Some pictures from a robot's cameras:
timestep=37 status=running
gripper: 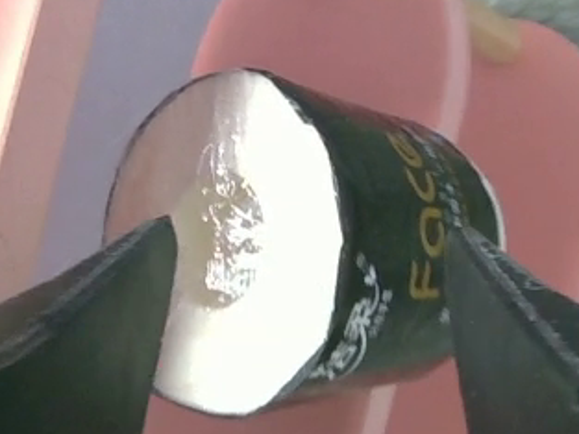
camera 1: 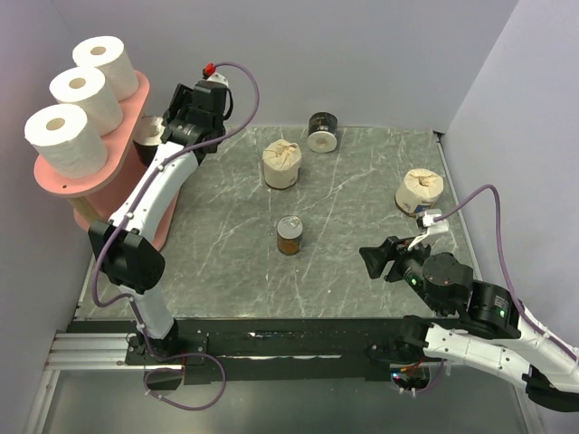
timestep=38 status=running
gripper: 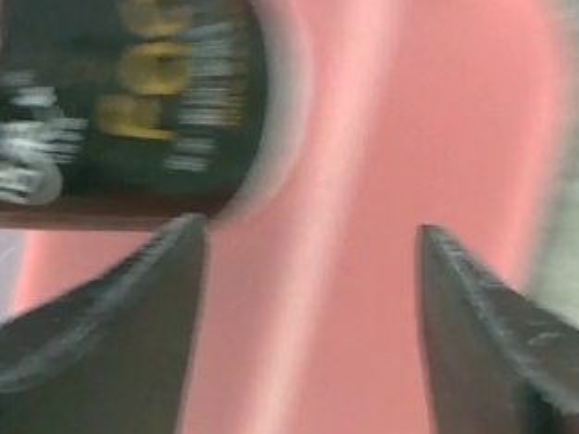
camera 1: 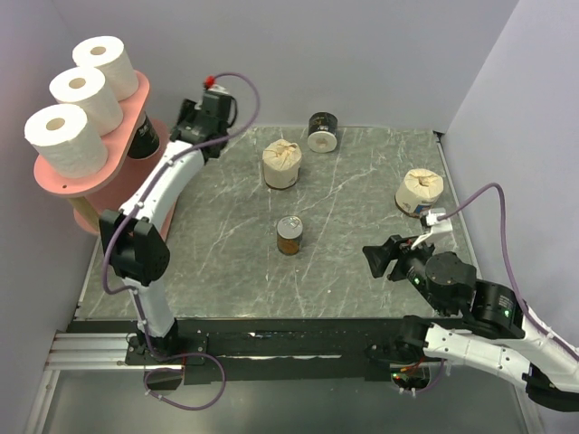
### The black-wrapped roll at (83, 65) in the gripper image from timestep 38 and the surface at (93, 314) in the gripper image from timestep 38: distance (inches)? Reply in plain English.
It comes to 4.5 inches.

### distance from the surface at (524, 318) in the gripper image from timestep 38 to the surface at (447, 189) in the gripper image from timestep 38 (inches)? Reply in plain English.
My estimate is 12.5 inches.

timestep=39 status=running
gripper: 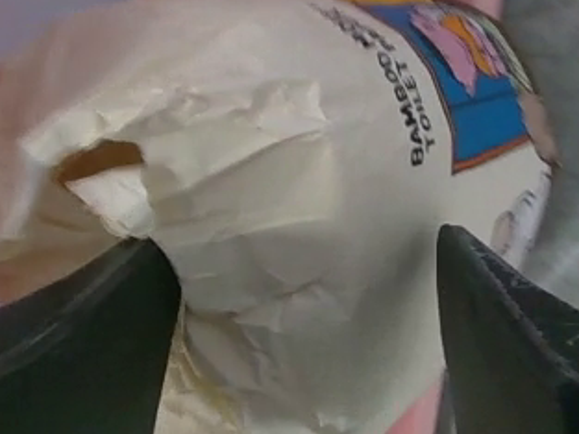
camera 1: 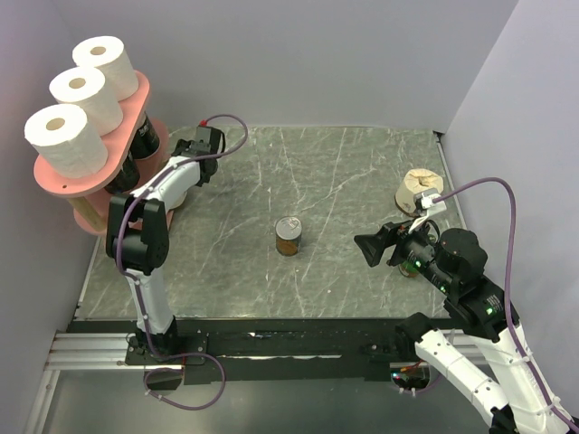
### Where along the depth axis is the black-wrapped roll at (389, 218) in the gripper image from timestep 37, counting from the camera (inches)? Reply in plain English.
I'd estimate 6.7 inches.

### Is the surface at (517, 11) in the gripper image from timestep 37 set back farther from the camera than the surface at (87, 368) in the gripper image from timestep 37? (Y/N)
Y

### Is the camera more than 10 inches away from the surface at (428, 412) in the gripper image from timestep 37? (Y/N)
Y

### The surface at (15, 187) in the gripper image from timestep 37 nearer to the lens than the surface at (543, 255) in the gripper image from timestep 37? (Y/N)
Y

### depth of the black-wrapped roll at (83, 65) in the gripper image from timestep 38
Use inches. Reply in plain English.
Maybe 7.6 inches.

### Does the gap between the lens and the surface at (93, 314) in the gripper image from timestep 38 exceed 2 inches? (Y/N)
Y

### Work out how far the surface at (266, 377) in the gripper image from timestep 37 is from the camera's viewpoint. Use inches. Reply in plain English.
Approximately 6.6 inches.

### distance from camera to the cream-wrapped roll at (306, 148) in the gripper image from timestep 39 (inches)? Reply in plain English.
About 4.9 inches.

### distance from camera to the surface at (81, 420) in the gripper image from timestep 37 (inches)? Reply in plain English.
Roughly 4.0 inches.

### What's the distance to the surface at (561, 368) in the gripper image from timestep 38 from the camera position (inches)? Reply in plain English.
The surface at (561, 368) in the gripper image from timestep 38 sits about 3.0 inches away.

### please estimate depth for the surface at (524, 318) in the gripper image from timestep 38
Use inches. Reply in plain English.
Somewhere near 3.7 inches.

